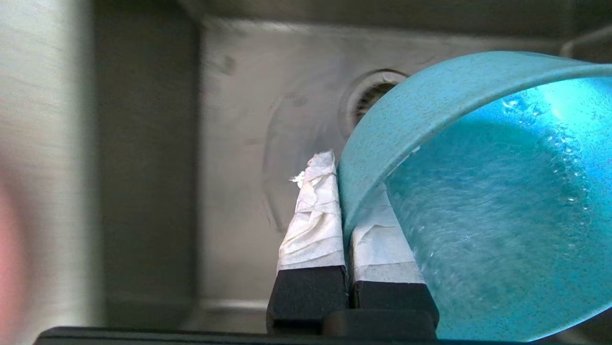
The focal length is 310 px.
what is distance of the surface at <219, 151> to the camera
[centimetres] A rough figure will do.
About 40 centimetres
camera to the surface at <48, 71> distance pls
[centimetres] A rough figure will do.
About 18 centimetres
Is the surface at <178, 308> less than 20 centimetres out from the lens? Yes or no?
No
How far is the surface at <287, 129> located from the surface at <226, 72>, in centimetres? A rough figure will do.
About 10 centimetres
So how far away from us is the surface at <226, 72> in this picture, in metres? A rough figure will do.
About 0.39 metres
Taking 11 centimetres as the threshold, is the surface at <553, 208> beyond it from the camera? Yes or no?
Yes
